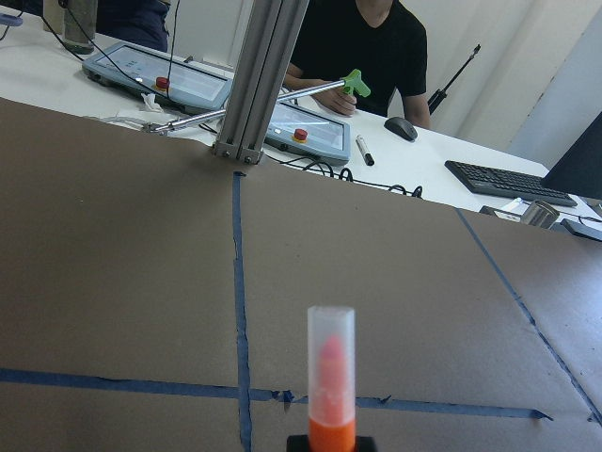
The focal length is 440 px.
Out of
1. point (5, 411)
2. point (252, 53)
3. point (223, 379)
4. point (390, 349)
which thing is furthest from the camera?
point (252, 53)

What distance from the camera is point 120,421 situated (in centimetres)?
30.3

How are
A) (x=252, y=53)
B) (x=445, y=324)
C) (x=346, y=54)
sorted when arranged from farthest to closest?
1. (x=346, y=54)
2. (x=252, y=53)
3. (x=445, y=324)

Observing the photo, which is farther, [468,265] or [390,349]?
[468,265]

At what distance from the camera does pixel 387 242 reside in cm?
61.2

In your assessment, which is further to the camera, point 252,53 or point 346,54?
point 346,54

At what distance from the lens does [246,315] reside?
16.48 inches

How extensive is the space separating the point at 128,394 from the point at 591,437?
1.477ft

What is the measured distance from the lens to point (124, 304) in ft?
1.251

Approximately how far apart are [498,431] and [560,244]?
1.740 ft

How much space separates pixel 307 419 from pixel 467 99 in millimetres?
2563

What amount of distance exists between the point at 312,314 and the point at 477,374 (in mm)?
370

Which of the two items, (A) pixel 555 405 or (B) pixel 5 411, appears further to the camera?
(A) pixel 555 405

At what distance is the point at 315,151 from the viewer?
37.79 inches

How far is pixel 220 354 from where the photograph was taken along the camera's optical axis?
0.374m

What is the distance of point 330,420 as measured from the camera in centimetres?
15.4

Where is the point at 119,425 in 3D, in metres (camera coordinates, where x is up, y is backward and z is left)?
(-0.135, -0.301, 0.125)

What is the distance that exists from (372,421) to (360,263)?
0.215 meters

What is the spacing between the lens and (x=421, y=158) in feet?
4.024

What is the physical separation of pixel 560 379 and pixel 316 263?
1.018 ft

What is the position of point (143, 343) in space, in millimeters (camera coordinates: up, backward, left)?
(-94, -357, 129)

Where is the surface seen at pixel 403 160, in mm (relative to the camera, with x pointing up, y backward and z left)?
(181, -1166, -271)

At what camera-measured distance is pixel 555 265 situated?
73.9 centimetres
